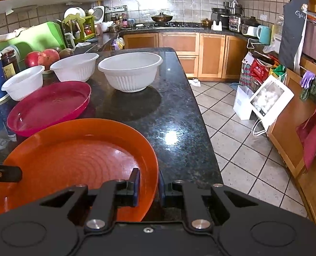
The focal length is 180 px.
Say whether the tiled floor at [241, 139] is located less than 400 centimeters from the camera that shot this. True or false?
True.
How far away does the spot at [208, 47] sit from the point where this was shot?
240 centimeters.
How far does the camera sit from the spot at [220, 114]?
204 centimeters.
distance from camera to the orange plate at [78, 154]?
18 centimeters.
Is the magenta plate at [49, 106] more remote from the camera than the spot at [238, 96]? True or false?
False.
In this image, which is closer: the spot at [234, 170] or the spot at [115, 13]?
The spot at [234, 170].
